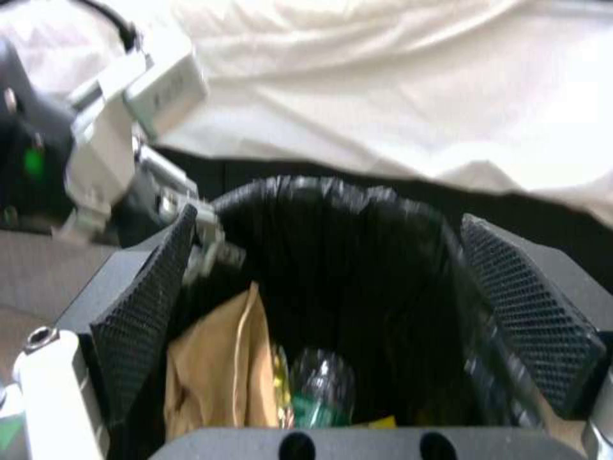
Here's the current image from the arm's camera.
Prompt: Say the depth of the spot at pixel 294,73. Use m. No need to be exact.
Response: approximately 0.39 metres

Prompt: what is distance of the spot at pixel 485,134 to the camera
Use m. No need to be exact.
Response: approximately 0.42 metres

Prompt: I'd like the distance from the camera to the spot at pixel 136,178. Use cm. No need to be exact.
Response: approximately 16 centimetres

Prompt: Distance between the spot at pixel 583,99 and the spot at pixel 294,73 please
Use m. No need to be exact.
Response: approximately 0.39 metres

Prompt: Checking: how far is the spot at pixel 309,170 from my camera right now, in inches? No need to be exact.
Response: approximately 18 inches

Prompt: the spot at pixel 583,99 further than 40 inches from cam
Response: no

